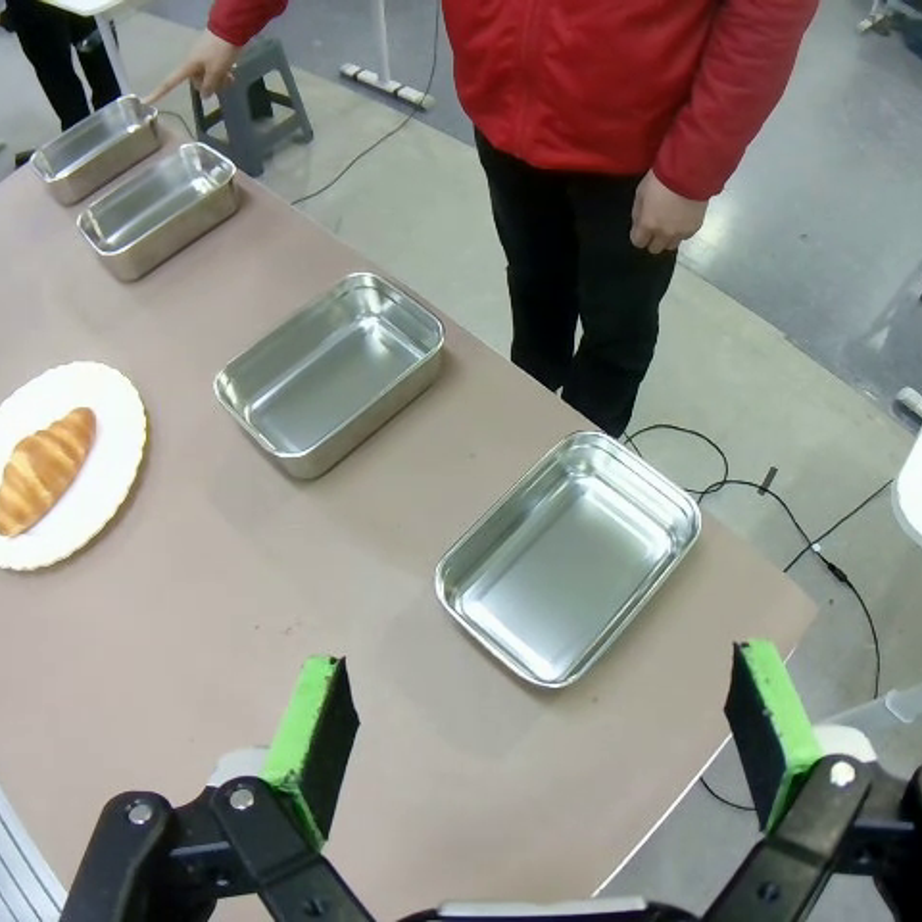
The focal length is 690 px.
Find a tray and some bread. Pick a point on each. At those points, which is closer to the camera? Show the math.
Tray: pixel (339, 369), depth: about 62.8 cm
Bread: pixel (45, 465), depth: about 53.2 cm
Comparison: 53.2 < 62.8
Closer to the camera: bread
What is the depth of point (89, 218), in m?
0.688
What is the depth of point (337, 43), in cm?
262.4
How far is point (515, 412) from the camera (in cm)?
60.9
